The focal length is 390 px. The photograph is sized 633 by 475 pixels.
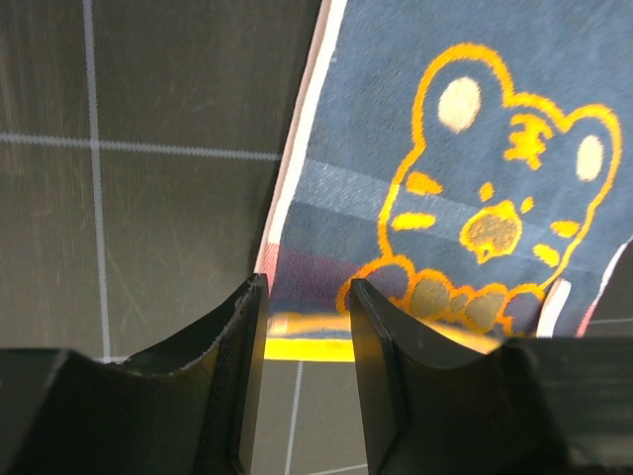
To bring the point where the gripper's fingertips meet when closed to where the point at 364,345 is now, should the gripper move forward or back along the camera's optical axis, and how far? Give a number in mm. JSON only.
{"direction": "back", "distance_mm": 41}

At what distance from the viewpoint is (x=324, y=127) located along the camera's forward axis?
18.6 centimetres

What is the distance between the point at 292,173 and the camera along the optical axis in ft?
0.61

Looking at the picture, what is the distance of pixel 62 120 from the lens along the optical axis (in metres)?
0.16

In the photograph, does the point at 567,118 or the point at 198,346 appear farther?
the point at 567,118

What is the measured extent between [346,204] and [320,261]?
0.03 m

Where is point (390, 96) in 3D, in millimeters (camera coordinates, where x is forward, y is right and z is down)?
(191, 36, -70)

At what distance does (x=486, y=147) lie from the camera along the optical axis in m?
0.21

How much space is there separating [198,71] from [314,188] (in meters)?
0.07

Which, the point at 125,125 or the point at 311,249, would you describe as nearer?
the point at 125,125

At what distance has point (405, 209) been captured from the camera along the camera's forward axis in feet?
0.69

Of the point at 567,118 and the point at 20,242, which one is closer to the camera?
the point at 20,242

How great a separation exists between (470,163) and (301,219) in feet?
0.33

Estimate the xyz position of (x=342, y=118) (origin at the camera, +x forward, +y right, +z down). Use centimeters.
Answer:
(18.8, 1.2, -5.9)

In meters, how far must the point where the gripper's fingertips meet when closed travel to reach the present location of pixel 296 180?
0.06

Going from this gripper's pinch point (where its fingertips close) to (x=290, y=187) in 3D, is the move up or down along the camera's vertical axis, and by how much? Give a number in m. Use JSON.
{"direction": "up", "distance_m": 0.043}

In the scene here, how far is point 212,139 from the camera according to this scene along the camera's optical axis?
176 millimetres

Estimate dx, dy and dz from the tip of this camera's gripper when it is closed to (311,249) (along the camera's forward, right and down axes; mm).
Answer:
(52, 0, -13)

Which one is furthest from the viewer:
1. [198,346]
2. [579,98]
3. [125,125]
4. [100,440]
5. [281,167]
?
[579,98]

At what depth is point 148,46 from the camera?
157 millimetres

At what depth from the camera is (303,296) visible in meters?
0.21

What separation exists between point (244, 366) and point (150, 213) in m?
0.11

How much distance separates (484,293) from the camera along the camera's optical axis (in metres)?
0.24

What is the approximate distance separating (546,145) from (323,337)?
0.17m

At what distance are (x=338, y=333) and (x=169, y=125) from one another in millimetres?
138

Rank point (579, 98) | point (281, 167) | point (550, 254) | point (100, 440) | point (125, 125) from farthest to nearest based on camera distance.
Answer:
point (550, 254) → point (579, 98) → point (281, 167) → point (125, 125) → point (100, 440)

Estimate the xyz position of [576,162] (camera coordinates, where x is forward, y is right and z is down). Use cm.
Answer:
(23.4, 15.8, -4.7)
